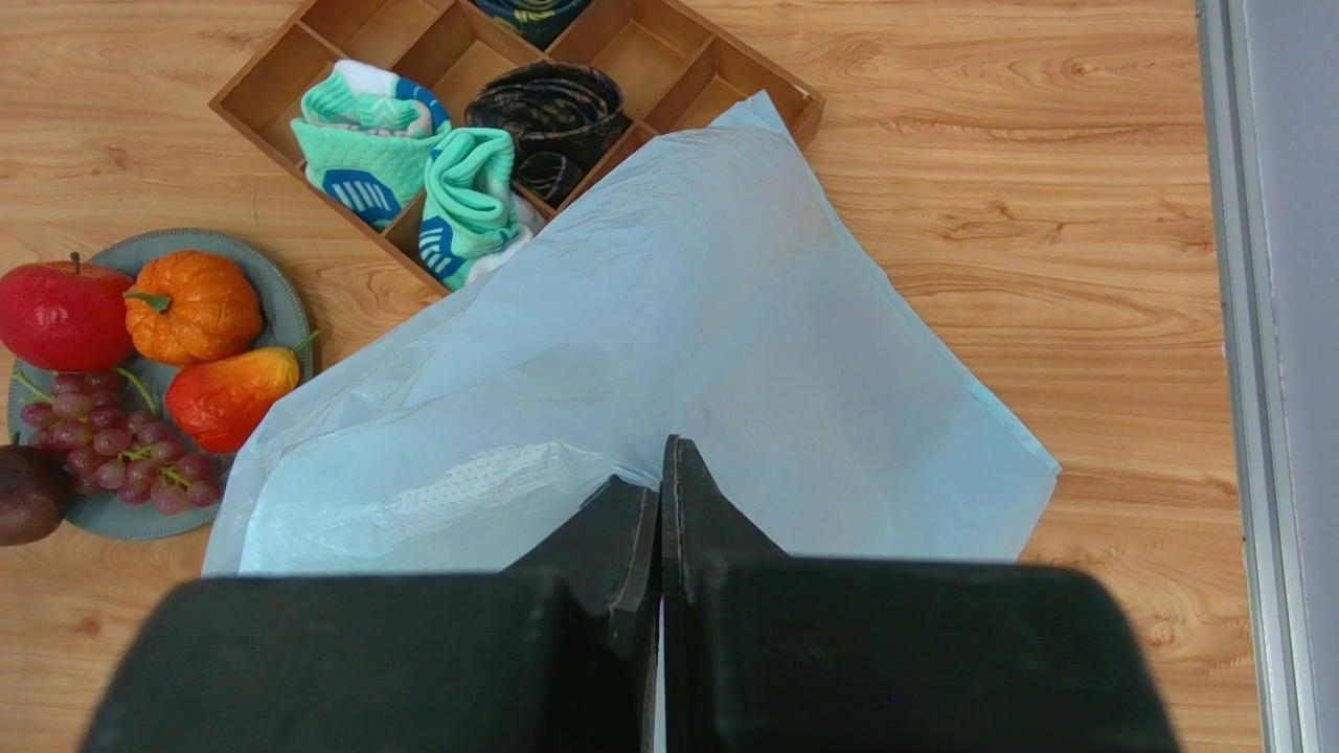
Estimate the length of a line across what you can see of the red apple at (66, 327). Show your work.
Physical span ≈ 7.2 cm
Opposite edges: (66, 261), (66, 372)
Apparent span = 372 - 261 = 111 px
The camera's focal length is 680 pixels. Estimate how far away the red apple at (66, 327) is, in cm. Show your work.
Distance from the camera = focal length × physical span / apparent span = 680 × 7.2 / 111 = 44.1 cm
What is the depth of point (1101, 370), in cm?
44.3
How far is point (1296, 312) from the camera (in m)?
0.469
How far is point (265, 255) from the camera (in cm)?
47.9
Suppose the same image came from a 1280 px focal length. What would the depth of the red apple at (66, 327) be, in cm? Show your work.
Distance from the camera = focal length × physical span / apparent span = 1280 × 7.2 / 111 = 83.0 cm
